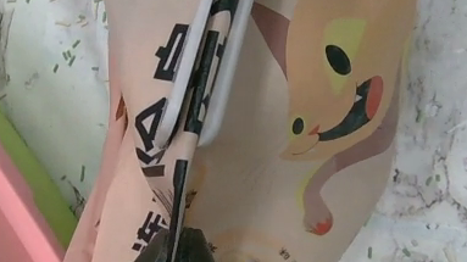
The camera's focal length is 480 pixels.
Along the viewing direction, how far away is the bag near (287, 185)? Measure in cm. -> 16.2
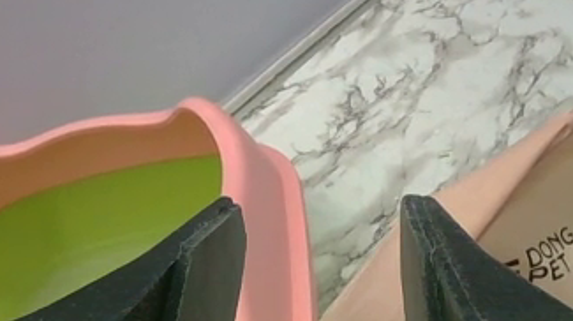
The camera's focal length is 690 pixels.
Along the viewing direction, how far away is the bag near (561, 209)? Measure in cm. -> 24.4
